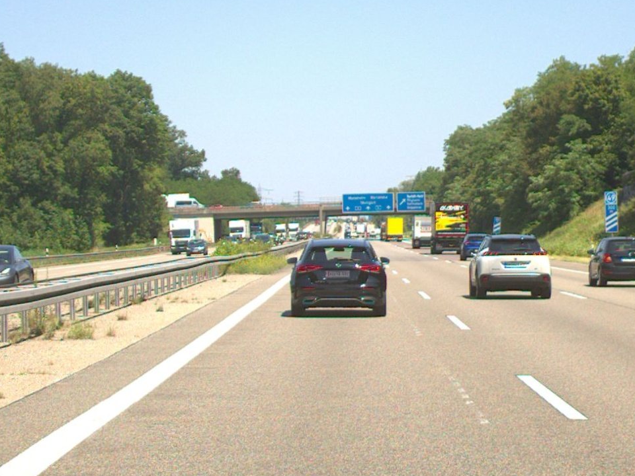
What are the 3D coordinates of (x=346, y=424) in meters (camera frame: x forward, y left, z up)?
(18.95, -0.24, -1.55)

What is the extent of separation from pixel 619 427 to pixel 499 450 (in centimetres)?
212

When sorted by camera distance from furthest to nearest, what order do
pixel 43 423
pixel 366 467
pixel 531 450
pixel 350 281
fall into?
1. pixel 350 281
2. pixel 43 423
3. pixel 531 450
4. pixel 366 467

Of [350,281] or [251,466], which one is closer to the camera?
[251,466]

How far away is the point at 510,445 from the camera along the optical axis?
55.7 feet

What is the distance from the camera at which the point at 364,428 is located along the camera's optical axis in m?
18.4

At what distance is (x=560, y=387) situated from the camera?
23.5 meters

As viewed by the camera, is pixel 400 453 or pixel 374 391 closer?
pixel 400 453

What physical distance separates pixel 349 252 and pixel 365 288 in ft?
2.41

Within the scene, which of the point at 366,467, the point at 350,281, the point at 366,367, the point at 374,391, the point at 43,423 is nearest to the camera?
the point at 366,467

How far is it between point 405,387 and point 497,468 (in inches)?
327

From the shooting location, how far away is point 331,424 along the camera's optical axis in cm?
1894

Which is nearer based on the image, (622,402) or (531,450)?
(531,450)

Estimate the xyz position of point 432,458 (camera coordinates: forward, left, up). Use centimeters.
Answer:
(1599, -82, -155)

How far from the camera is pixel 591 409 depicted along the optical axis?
20703 mm

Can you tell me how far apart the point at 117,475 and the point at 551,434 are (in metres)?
4.33

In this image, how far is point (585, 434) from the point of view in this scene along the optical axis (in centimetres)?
1795

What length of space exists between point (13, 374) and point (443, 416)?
299 inches

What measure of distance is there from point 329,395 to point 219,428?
4.13m

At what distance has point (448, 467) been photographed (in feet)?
50.3

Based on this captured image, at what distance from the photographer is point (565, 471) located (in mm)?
15057

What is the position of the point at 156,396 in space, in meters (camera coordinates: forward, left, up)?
(22.16, 1.57, -1.54)

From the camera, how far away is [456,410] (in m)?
20.3
